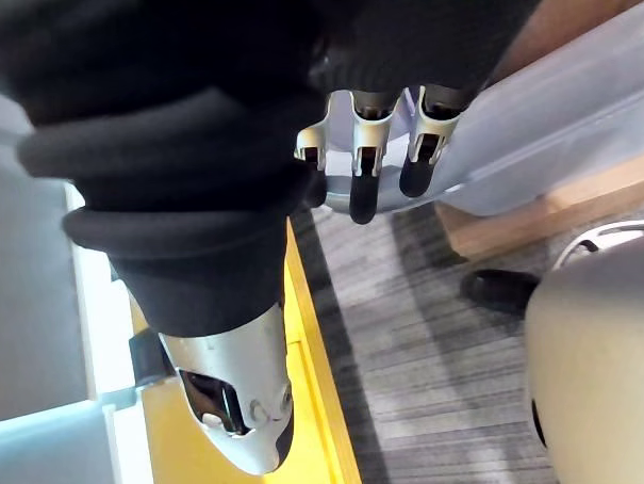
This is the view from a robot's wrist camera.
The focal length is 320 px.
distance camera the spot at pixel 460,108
4.7 inches, roughly.
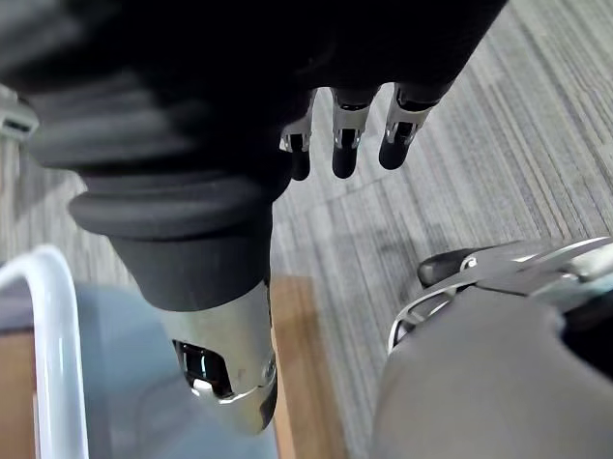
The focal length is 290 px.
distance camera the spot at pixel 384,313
22.6 inches, roughly.
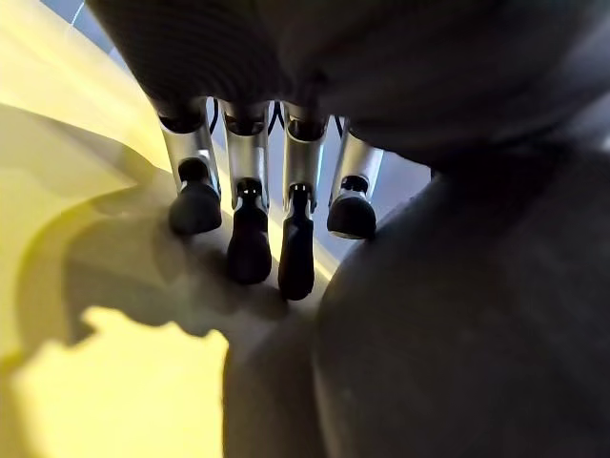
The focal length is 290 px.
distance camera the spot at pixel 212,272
4.1 inches, roughly.
